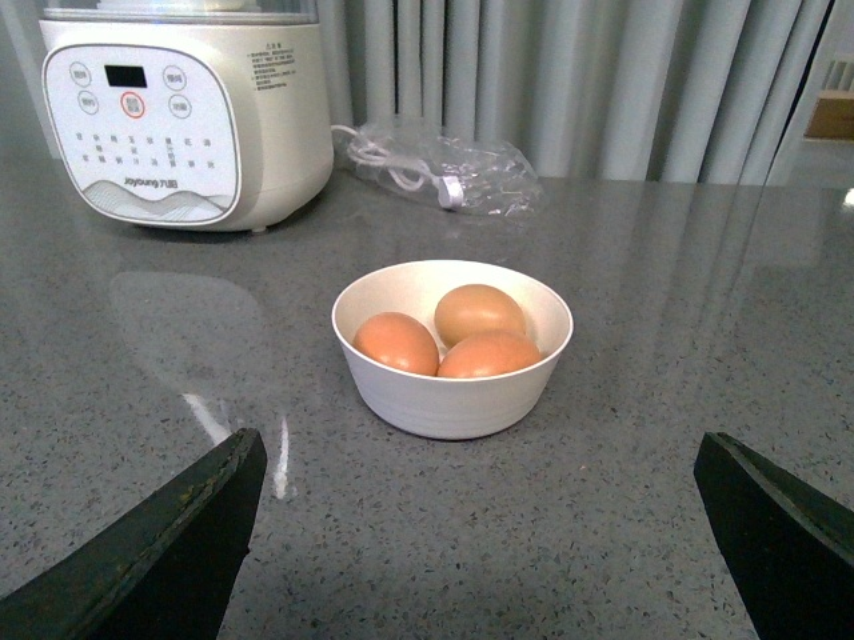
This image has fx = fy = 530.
- Left of the end effector or right of it, where's the egg at pixel (392,339)?
- Left
- Determine whether the white appliance at pixel (188,107) is within 200 mm of the end-effector fingertips.
- No
- Is the white bowl at pixel (434,407) less than 200 mm from where the fingers end?
- Yes
